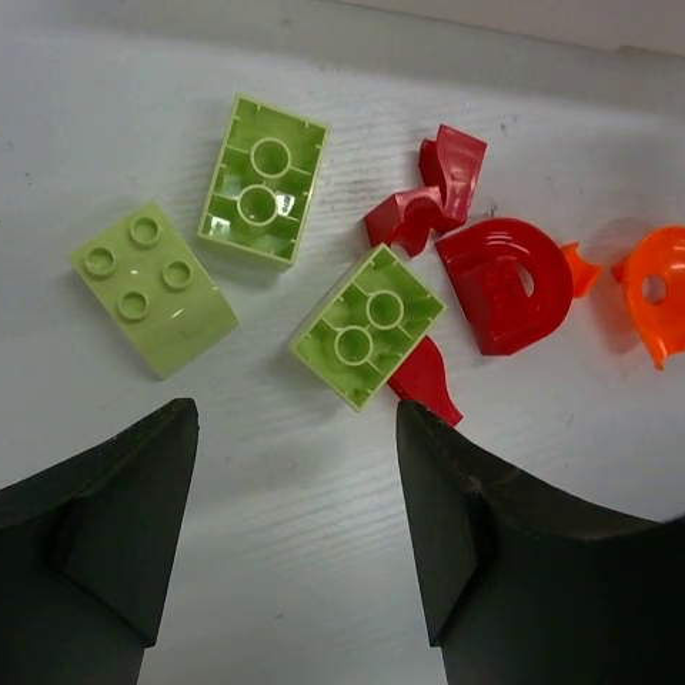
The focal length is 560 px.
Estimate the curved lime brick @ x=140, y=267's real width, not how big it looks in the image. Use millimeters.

30mm

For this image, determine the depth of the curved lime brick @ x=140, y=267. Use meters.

The depth is 0.168m.

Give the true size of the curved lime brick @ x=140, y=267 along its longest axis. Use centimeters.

About 4.7cm, I think.

